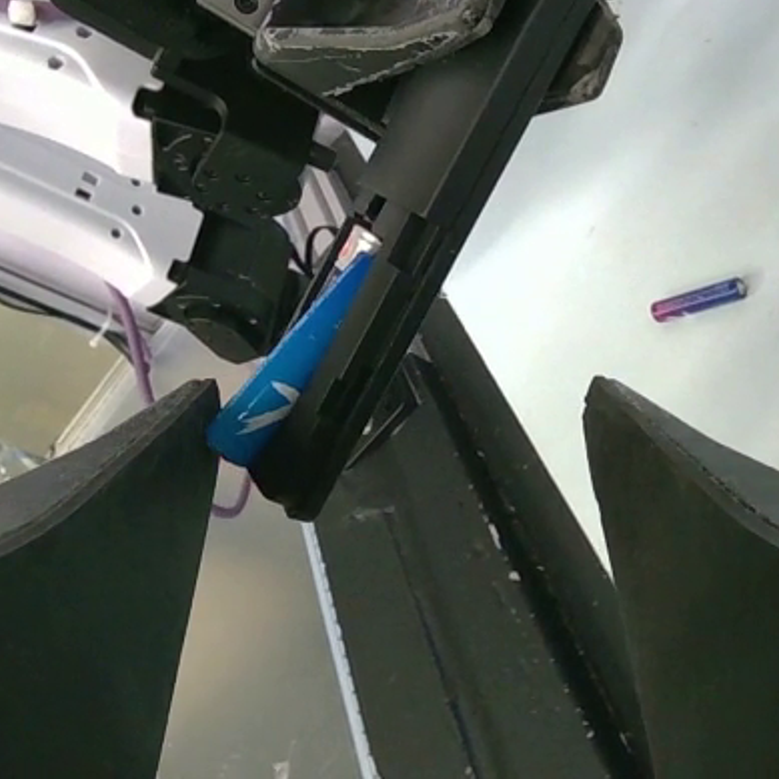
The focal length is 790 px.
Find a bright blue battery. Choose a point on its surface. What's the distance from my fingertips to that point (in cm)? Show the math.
Where the fingertips would meet: at (402, 391), depth ≈ 14.9 cm
Bright blue battery: at (247, 423), depth ≈ 13.6 cm
Ahead = object depth − fingertip depth = 13.6 − 14.9 = -1.3 cm
Right of the fingertips ≈ -2.7 cm
Down from the fingertips ≈ 0.4 cm
Distance = √(ahead² + right² + down²) = √((-1.3)² + (-2.7)² + 0.4²) = 3.0 cm
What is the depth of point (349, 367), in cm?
12.9
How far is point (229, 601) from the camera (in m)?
0.553
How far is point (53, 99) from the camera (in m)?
0.310
